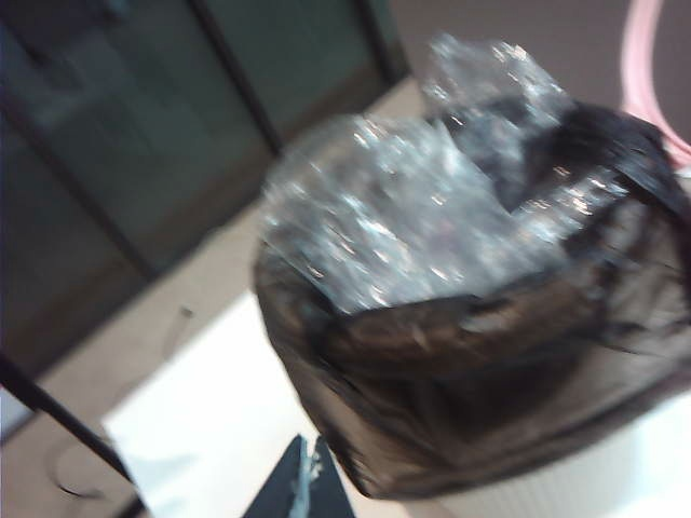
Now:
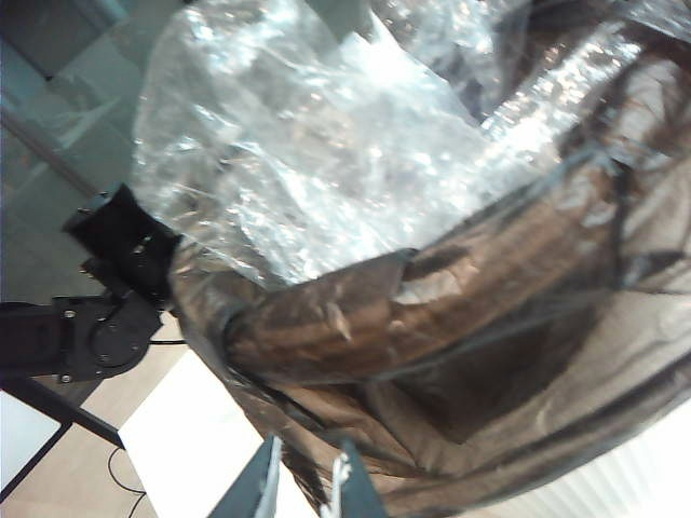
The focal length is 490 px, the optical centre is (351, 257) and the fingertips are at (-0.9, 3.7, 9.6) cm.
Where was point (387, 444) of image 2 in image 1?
[419, 434]
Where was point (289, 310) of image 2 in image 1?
[382, 324]
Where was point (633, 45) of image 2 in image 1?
[622, 189]
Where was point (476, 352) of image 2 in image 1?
[499, 373]
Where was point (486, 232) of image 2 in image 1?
[527, 293]
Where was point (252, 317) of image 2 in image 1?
[348, 325]
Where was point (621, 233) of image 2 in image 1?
[607, 307]
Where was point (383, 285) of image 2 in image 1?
[454, 317]
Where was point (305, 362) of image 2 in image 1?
[387, 361]
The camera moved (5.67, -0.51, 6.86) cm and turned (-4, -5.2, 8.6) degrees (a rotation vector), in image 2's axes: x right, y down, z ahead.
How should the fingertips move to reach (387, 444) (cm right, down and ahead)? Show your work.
Match in image 1: (419, 434)
Lens distortion: small
With the camera's turn undone = (419, 434) rotated by (4, 5.2, -8.6) degrees = (486, 384)
Disparity in x = 486 - 387 = 99 px
Pixels from centre = 486 - 351 = 135 px
Depth = (focal length * move right - pixels from centre * move ahead) / disparity = (490 * 5.67 - 135 * 6.86) / 99 = (2778.3 - 926.1) / 99 = 1852.2 / 99 = 18.7 cm
Right of the camera = (x - centre x) * depth / focal length = (387 - 351) * 18.7 / 490 = 1.4 cm
Down from the camera = (y - centre y) * depth / focal length = (444 - 257) * 18.7 / 490 = 7.1 cm
Offset = (right, down, depth) - fingertips = (1.4, 7.1, 18.7) - (-0.9, 3.7, 9.6) = (2.3, 3.4, 9.1) cm
Between the fingers? no
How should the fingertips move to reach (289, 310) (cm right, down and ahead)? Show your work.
Match in image 1: (382, 324)
Lens distortion: small
With the camera's turn undone = (382, 324) rotated by (4, 5.2, -8.6) degrees = (434, 281)
Disparity in x = 434 - 289 = 145 px
Pixels from centre = 434 - 351 = 83 px
Depth = (focal length * move right - pixels from centre * move ahead) / disparity = (490 * 5.67 - 83 * 6.86) / 145 = (2778.3 - 569.38) / 145 = 2208.92 / 145 = 15.2 cm
Right of the camera = (x - centre x) * depth / focal length = (289 - 351) * 15.2 / 490 = -1.9 cm
Down from the camera = (y - centre y) * depth / focal length = (310 - 257) * 15.2 / 490 = 1.6 cm
Offset = (right, down, depth) - fingertips = (-1.9, 1.6, 15.2) - (-0.9, 3.7, 9.6) = (-1.0, -2.1, 5.6) cm
Between the fingers? no
